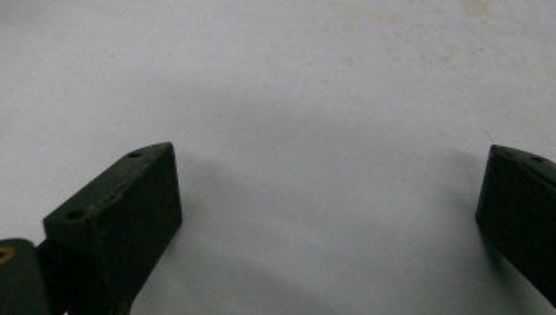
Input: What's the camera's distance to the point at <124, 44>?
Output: 13.0 centimeters
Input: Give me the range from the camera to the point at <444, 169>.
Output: 10.4 centimeters
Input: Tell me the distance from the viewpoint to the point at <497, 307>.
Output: 8.7 centimeters
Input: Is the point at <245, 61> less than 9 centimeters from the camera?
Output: no
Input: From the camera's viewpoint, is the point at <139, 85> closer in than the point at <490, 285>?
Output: no
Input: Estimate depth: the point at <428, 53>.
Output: 12.2 centimeters
